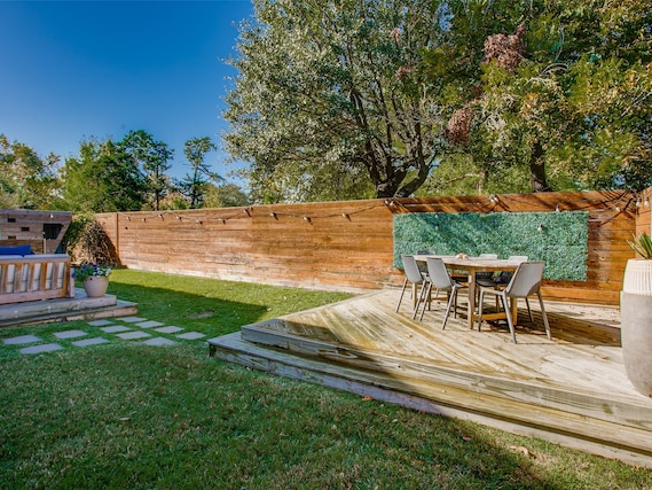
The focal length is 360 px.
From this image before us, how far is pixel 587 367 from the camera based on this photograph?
2685mm

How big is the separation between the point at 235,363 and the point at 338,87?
699cm

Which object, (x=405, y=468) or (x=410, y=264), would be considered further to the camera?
(x=410, y=264)

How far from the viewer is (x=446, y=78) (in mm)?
7956

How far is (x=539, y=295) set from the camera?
3.57 meters

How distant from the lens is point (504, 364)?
276 cm

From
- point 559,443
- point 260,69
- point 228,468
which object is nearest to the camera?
point 228,468

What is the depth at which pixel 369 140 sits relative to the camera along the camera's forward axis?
9.06 metres

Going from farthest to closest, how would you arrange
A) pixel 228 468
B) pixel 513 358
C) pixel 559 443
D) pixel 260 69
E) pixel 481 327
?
pixel 260 69, pixel 481 327, pixel 513 358, pixel 559 443, pixel 228 468

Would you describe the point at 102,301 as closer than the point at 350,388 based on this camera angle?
No

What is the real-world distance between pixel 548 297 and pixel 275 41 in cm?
785

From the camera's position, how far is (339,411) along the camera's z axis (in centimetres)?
254

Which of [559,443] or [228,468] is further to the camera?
[559,443]

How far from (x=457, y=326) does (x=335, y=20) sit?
7286mm

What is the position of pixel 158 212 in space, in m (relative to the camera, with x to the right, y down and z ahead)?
(-5.23, -1.00, 11.21)

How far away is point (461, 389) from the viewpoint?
2.59m

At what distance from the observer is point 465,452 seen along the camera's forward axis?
2076mm

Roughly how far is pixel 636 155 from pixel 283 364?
22.3 feet

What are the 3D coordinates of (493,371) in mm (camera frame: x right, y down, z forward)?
(1193, 900, 2588)

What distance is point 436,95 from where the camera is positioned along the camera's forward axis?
26.6 feet

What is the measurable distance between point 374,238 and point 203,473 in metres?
5.83

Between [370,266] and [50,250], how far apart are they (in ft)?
30.4

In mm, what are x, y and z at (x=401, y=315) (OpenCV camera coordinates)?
(934, 864, 4472)
